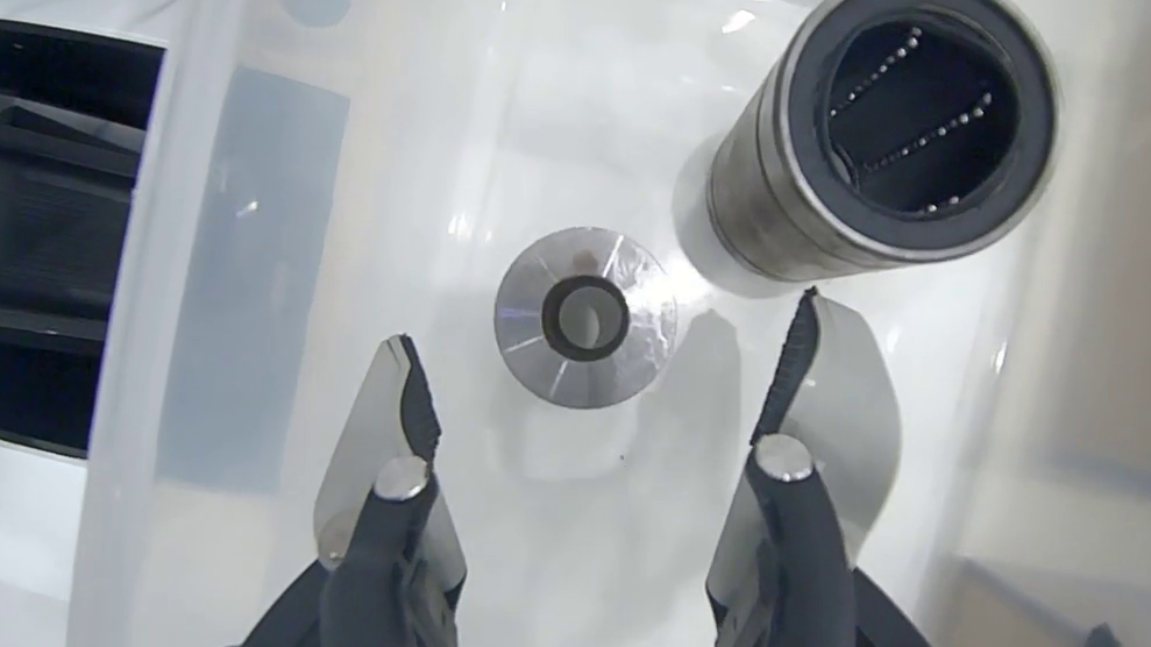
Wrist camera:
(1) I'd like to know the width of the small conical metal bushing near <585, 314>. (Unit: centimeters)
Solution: approx. 3.7 centimeters
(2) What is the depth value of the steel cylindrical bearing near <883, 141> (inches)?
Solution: approx. 4.8 inches
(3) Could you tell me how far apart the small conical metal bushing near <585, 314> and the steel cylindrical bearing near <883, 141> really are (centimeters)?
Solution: approx. 7.7 centimeters
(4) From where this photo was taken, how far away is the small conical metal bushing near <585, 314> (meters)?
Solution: approx. 0.115 meters
